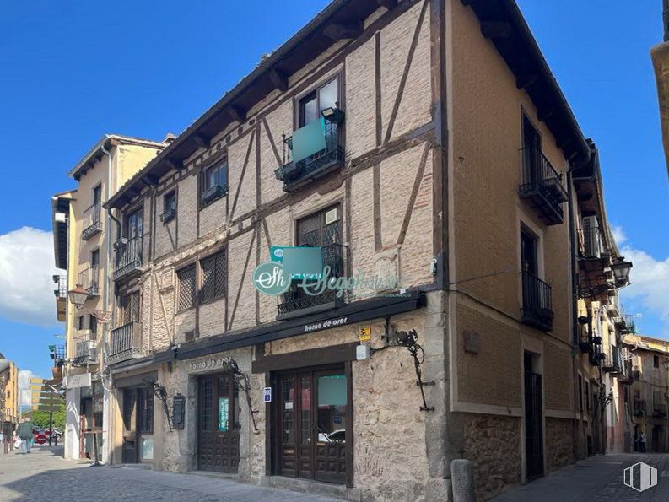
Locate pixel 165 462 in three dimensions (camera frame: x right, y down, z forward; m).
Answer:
(-4.30, 5.40, 17.73)

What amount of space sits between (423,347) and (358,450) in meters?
2.32

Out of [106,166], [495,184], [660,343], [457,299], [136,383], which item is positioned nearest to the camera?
[457,299]

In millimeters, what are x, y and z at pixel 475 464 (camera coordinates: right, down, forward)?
(2188, 3315, 10805)

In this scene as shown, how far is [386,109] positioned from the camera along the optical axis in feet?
39.4

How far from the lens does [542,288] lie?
49.6 feet

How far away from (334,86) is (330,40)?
0.86m

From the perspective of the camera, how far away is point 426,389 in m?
10.5

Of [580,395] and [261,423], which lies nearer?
[261,423]

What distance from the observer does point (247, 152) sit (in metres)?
15.9

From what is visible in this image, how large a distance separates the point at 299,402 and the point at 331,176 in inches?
174

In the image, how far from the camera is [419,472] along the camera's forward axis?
10359 mm

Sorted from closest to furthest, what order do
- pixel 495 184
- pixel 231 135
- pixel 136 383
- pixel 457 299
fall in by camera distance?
pixel 457 299 < pixel 495 184 < pixel 231 135 < pixel 136 383

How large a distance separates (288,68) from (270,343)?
5.69 metres

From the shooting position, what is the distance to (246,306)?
1520 cm

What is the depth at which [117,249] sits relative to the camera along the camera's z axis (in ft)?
73.0

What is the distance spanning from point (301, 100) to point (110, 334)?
37.1 ft

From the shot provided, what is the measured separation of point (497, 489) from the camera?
1150 cm

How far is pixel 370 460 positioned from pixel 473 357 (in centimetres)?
236

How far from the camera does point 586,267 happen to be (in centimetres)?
2059

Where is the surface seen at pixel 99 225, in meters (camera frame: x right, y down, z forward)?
(-8.20, -0.89, 24.33)

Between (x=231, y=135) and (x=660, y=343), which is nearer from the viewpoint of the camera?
(x=231, y=135)

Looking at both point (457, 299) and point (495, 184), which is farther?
point (495, 184)
